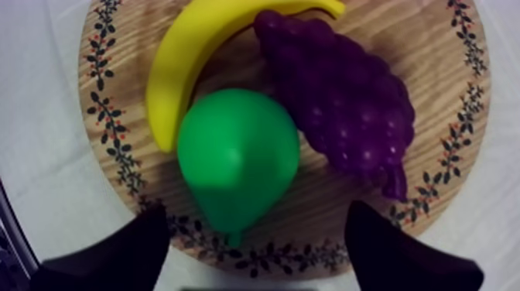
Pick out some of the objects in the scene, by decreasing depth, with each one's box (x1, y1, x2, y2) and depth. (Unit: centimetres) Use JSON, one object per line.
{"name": "round wooden plate", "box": [79, 0, 490, 279], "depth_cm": 18.0}
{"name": "yellow toy banana", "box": [146, 0, 344, 152], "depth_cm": 15.3}
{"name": "purple toy grape bunch", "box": [254, 10, 415, 200], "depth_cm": 14.0}
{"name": "green toy pear", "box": [177, 89, 299, 247], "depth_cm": 13.7}

